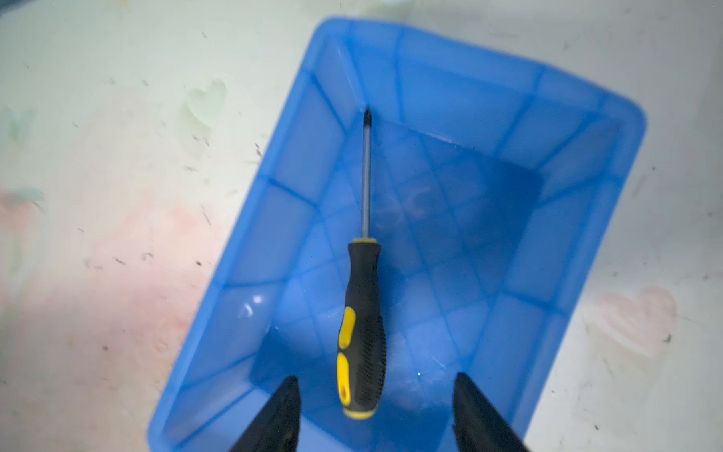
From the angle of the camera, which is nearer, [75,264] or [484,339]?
[484,339]

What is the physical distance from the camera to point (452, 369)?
5.80 inches

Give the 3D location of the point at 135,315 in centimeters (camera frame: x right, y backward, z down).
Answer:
(-16.3, -19.8, 6.1)

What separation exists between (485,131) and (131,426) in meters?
0.287

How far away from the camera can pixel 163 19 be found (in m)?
0.226

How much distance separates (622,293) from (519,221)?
0.061m

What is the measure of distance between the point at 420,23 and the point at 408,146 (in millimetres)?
81

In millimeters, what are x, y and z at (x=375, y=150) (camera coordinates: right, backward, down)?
(9, -170, -44)

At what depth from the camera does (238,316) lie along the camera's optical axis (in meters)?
0.138

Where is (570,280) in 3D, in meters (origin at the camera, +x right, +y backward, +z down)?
(0.072, -0.091, 0.018)

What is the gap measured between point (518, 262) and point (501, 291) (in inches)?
0.69

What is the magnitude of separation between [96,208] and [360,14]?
24.4 centimetres

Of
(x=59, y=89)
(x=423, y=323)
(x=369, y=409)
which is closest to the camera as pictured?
(x=369, y=409)

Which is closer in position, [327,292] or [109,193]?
[327,292]

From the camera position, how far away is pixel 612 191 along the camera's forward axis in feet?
0.302

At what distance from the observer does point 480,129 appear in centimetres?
13.7

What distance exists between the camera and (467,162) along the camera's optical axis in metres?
0.157

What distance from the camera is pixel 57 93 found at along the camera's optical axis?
24.2 centimetres

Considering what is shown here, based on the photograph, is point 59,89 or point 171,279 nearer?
point 171,279

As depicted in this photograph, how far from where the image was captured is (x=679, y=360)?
12.9 centimetres

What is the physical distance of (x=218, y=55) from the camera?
0.690 ft

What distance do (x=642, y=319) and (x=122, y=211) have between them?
34.1 centimetres

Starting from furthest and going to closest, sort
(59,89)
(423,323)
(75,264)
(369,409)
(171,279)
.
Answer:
1. (59,89)
2. (75,264)
3. (171,279)
4. (423,323)
5. (369,409)
